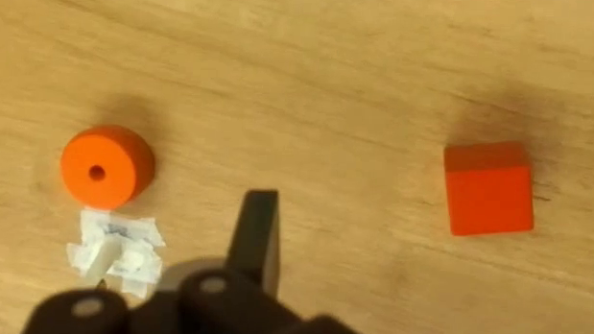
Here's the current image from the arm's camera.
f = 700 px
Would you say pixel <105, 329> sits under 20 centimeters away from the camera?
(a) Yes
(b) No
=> a
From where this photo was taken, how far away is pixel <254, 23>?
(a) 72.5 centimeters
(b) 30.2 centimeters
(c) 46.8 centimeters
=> b
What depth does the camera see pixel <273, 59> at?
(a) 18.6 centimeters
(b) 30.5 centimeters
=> b
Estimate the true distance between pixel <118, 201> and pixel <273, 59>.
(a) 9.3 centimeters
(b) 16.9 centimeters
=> a
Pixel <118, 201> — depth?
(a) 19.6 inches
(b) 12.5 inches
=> b
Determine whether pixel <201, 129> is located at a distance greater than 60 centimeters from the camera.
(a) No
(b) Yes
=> a
